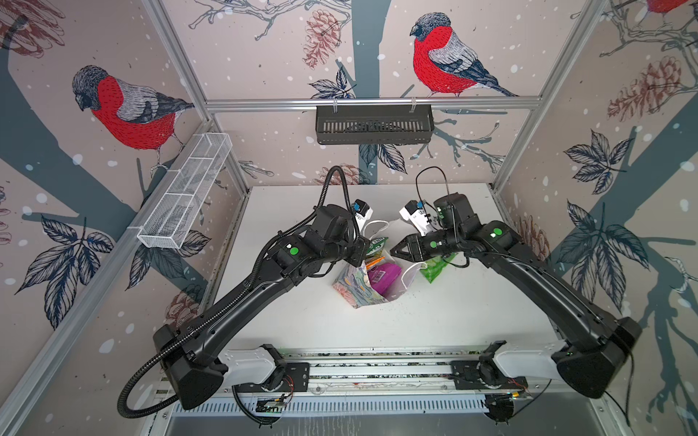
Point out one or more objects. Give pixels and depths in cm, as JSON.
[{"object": "black wire basket", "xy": [350, 126], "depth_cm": 106.7}]
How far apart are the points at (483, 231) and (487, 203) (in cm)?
76.6
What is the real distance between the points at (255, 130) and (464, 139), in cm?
84.8
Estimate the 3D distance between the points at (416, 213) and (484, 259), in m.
0.189
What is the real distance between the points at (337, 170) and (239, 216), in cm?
82.7
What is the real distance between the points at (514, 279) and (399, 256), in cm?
25.6
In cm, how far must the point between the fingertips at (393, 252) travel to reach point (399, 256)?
3.9
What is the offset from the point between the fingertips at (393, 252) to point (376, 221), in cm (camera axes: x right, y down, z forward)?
-4.9, -8.4, -5.7
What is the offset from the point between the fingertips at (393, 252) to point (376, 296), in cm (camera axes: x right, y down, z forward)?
-4.8, 10.3, -4.0
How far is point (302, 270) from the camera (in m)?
0.474
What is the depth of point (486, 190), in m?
1.229
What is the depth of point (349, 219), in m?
0.523
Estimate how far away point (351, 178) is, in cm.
125.0
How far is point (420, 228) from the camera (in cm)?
63.0
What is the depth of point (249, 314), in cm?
43.9
